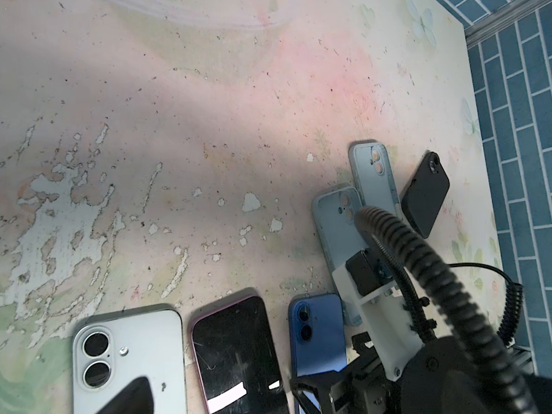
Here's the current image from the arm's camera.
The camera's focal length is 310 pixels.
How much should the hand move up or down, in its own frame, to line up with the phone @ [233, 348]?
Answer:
Down: 128 mm
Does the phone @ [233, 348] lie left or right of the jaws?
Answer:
Left
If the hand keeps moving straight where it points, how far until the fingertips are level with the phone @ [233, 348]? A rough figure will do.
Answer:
Roughly 126 mm
